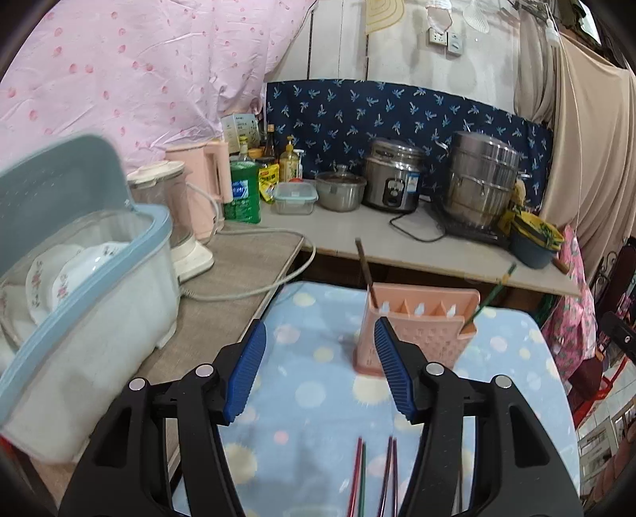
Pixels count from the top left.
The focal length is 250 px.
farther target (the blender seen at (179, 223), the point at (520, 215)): The point at (520, 215).
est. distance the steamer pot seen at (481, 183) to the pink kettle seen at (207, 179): 80.5 cm.
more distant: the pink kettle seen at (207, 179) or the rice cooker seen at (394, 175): The rice cooker.
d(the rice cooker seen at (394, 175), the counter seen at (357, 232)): 26.2 cm.
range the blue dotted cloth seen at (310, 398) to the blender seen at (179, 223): 45.7 cm.
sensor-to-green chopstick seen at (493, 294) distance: 31.5 cm.
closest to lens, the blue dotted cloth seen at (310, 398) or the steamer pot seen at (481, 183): The blue dotted cloth.
